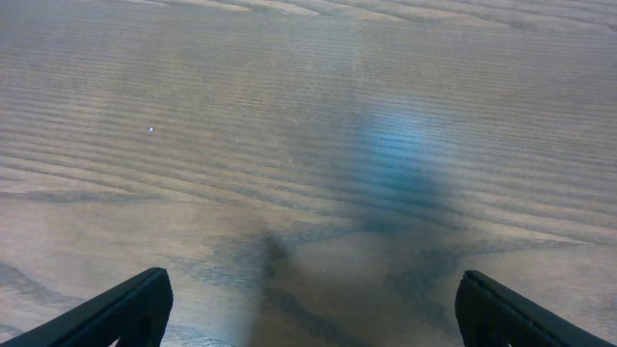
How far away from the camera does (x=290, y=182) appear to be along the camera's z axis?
0.20 m

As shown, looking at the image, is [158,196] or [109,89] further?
[109,89]

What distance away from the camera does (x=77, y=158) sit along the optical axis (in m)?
0.21

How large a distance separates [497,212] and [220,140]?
0.18m

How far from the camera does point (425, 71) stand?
0.24 metres

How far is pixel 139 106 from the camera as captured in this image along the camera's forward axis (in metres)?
0.23

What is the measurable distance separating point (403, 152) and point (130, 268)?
7.08 inches

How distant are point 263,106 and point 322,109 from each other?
4.3 cm

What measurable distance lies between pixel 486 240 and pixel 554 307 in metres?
0.04

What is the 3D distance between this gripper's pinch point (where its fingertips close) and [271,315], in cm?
8.3

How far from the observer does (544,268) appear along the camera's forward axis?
17.1 cm

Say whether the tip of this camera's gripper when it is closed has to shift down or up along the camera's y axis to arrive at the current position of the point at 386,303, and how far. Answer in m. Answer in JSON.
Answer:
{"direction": "down", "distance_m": 0.035}

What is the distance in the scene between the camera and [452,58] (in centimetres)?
24.3

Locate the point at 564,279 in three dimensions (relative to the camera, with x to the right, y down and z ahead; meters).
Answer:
(0.138, 0.057, 0.168)

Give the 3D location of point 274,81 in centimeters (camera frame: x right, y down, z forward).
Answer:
(-2.8, -7.0, 23.7)

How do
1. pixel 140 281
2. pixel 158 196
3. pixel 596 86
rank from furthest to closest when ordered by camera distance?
pixel 596 86
pixel 158 196
pixel 140 281

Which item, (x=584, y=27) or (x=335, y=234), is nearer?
(x=335, y=234)

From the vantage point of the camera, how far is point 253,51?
0.826ft

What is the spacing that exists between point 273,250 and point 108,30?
24.5cm

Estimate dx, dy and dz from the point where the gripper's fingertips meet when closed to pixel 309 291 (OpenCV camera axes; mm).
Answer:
(0, 30, 74)

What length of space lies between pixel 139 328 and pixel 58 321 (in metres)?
0.02

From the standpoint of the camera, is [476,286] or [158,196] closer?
[476,286]

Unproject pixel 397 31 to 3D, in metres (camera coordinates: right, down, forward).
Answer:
(0.072, -0.118, 0.258)

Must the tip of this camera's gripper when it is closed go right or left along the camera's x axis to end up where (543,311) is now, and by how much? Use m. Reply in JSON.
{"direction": "right", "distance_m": 0.052}

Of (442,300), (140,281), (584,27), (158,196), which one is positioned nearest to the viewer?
(140,281)

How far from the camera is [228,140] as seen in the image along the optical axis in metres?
0.21

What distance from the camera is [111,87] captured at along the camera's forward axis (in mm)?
239
